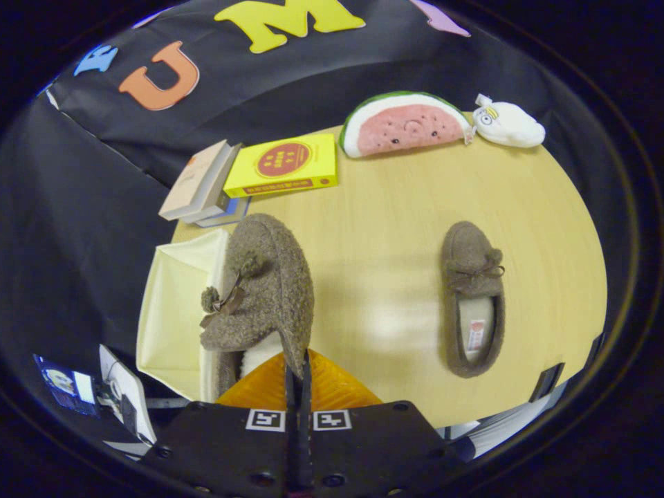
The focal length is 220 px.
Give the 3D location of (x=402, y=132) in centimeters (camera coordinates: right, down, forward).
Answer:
(15.1, -27.1, 37.9)

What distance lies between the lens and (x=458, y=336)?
0.23 m

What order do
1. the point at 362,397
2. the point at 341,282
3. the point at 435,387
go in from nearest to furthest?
the point at 362,397 → the point at 435,387 → the point at 341,282

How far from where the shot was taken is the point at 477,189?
35.1cm

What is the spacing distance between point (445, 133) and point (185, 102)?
2.616 feet

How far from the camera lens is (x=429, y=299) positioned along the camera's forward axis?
0.30m

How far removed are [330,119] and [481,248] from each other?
0.64m

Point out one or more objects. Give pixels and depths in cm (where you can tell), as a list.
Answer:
- small white plush (509,125)
- fuzzy brown slipper (263,291)
- light wooden worktop (384,228): 37.7 cm
- watermelon-slice plush (404,125): 36.6 cm
- yellow book (283,166): 46.0 cm
- cream storage box (173,312): 32.7 cm

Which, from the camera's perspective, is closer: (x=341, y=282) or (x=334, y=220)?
(x=341, y=282)

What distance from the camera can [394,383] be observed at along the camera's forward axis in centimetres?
24.8

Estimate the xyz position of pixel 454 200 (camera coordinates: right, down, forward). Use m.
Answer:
(0.229, -0.102, 0.358)

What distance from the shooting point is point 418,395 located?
226mm

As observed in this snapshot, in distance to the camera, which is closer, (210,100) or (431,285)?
(431,285)

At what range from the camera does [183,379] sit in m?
0.24

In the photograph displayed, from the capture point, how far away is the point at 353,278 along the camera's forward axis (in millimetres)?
351

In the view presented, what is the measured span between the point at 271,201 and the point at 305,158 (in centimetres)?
14.2

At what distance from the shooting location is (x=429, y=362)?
0.818 feet

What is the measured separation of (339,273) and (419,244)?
0.14 metres
